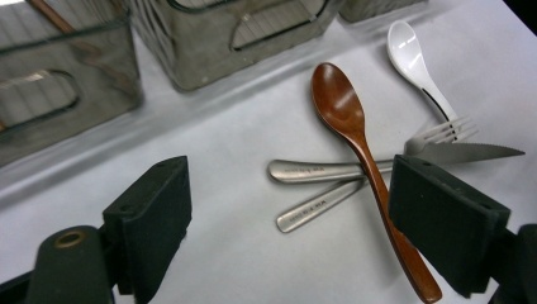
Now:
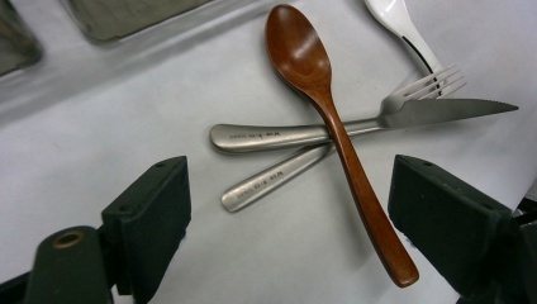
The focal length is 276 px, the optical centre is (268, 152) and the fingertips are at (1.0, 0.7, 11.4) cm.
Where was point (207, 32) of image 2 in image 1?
[264, 83]
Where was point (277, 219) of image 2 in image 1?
[321, 240]
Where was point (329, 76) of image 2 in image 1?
[363, 122]
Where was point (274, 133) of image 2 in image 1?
[319, 168]
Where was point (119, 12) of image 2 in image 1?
[199, 67]
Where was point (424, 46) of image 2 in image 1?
[441, 97]
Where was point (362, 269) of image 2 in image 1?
[392, 287]
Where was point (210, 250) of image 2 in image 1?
[268, 263]
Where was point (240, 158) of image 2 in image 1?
[291, 189]
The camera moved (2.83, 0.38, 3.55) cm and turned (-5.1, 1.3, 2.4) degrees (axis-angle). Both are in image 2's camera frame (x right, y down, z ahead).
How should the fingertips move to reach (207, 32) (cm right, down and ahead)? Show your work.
Match in image 1: (264, 83)
Lens distortion: small
Without the rotation = (264, 83) rotated by (5.1, -1.3, -2.4) degrees = (254, 57)
Shift in x = 254 − 207 = 47 px
Pixels from centre = 254 − 268 = -14 px
Depth = (focal length × move right − pixels from centre × move ahead) / shift = (276 × 2.83 − (-14) × 3.55) / 47 = (781.08 − (-49.7)) / 47 = 830.78 / 47 = 17.7 cm
Right of the camera = (x − centre x) × depth / focal length = (207 − 268) × 17.7 / 276 = -3.9 cm
Down from the camera = (y − centre y) × depth / focal length = (32 − 152) × 17.7 / 276 = -7.7 cm
Offset = (right, down, depth) − fingertips = (-3.9, -7.7, 17.7) − (1.0, 0.7, 11.4) = (-4.9, -8.4, 6.3) cm
Is that point where the fingertips would close? no
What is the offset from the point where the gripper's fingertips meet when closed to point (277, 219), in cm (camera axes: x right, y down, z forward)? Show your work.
Match in image 1: (321, 240)
Lens distortion: small
Without the rotation = (321, 240) rotated by (5.1, -1.3, -2.4) degrees = (316, 211)
Shift in x = 316 − 277 = 39 px
Pixels from centre = 316 − 268 = 48 px
Depth = (focal length × move right − pixels from centre × move ahead) / shift = (276 × 2.83 − 48 × 3.55) / 39 = (781.08 − 170.4) / 39 = 610.68 / 39 = 15.7 cm
Right of the camera = (x − centre x) × depth / focal length = (277 − 268) × 15.7 / 276 = 0.5 cm
Down from the camera = (y − centre y) × depth / focal length = (219 − 152) × 15.7 / 276 = 3.8 cm
Offset = (right, down, depth) − fingertips = (0.5, 3.8, 15.7) − (1.0, 0.7, 11.4) = (-0.5, 3.1, 4.3) cm
Is that point where the fingertips would close? no
